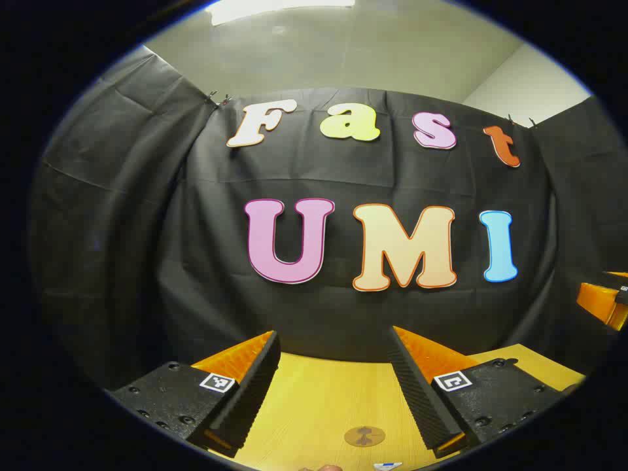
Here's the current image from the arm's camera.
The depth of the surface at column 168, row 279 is 26.9 inches.
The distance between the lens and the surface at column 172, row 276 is 26.9 inches.
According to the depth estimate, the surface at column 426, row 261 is 22.7 inches from the camera.
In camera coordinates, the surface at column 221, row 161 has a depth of 30.8 inches.
